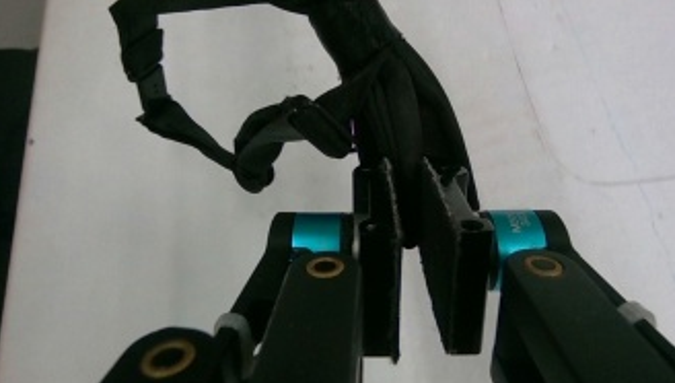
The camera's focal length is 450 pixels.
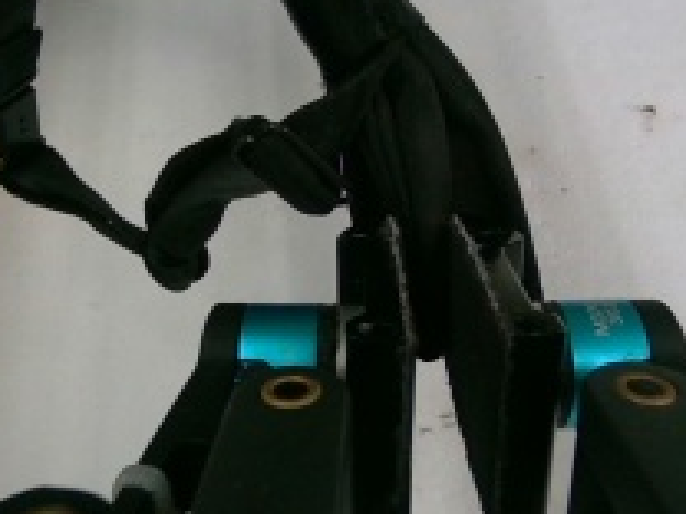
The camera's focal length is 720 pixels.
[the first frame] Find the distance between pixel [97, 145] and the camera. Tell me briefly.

About 24.1 centimeters.

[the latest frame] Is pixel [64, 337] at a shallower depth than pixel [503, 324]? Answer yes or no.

No.

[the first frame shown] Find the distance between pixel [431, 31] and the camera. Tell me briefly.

I'd estimate 24.5 centimeters.

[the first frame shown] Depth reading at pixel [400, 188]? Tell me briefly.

Looks like 9.3 centimeters.

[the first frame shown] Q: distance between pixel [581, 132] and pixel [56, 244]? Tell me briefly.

It's about 26.6 centimeters.

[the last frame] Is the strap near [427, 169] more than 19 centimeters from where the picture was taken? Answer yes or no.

No.

